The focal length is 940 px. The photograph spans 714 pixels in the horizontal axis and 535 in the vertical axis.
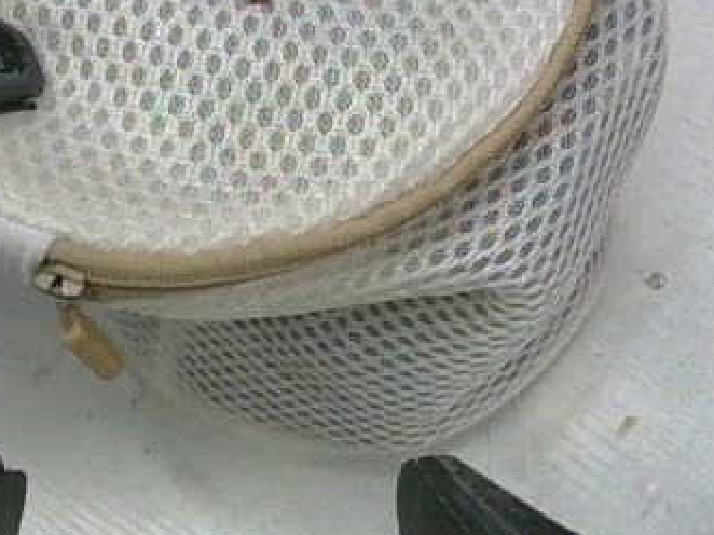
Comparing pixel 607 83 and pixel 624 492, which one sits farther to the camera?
pixel 624 492

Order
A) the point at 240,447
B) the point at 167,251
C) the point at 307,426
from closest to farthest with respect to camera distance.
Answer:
the point at 167,251
the point at 307,426
the point at 240,447

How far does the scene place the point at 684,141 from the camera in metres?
0.30

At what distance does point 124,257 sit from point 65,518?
161 millimetres

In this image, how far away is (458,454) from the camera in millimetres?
277

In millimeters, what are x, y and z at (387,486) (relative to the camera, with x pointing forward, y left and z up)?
(276, -8, -65)

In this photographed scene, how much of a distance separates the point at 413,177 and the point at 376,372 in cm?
7.1

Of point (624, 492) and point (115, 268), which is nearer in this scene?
point (115, 268)

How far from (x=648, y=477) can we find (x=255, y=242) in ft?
0.52

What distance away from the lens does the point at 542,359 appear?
267 millimetres

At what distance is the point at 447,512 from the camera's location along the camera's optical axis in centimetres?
12.0

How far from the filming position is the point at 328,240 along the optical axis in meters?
0.17

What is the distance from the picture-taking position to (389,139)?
0.17 m

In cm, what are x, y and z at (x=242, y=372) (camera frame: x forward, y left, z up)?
(24.5, 3.1, -2.8)

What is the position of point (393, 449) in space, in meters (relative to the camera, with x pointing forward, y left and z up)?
(0.272, -0.010, -0.053)

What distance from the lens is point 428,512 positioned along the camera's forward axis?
0.429ft

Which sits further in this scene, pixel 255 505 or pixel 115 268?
pixel 255 505

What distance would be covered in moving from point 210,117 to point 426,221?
0.04 metres

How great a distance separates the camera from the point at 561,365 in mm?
281

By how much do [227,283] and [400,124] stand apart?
0.04 m

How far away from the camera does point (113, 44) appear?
0.17 m

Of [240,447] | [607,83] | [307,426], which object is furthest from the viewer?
[240,447]
